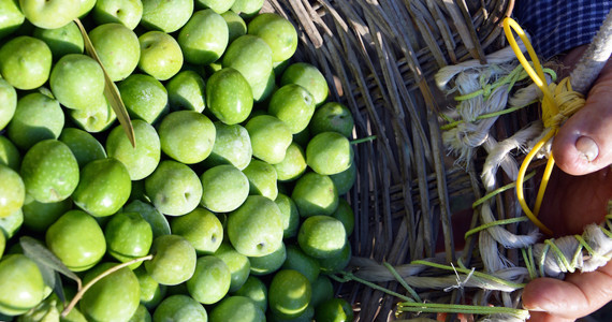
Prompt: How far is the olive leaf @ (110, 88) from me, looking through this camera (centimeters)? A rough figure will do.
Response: 35

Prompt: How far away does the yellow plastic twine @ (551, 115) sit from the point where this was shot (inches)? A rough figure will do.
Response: 15

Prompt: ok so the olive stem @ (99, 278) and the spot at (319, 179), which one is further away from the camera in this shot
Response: spot at (319, 179)

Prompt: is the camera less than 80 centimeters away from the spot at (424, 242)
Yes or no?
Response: yes

